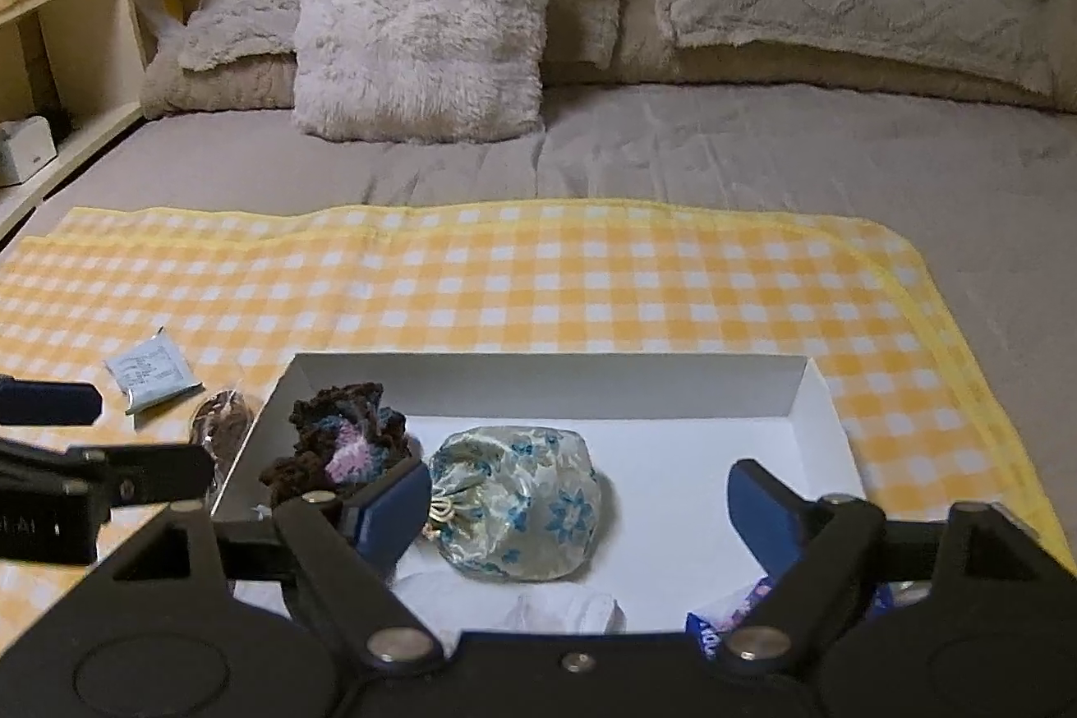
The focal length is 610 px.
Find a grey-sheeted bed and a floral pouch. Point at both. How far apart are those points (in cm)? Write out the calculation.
Grey-sheeted bed: pixel (736, 175), depth ≈ 62.6 cm
Floral pouch: pixel (518, 499), depth ≈ 28.1 cm
Gap across the image ≈ 30.6 cm
Depth gap = 62.6 − 28.1 = 34.5 cm
Straight-line distance = √(gap across the image² + depth gap²) = √(30.6² + 34.5²) = 46.1 cm
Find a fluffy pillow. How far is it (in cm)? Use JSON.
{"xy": [424, 11], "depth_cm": 65.0}
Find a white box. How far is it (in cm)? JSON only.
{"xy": [822, 413], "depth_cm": 32.0}
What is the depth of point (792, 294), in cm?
47.1
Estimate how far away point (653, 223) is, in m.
0.543
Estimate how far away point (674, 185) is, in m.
0.611
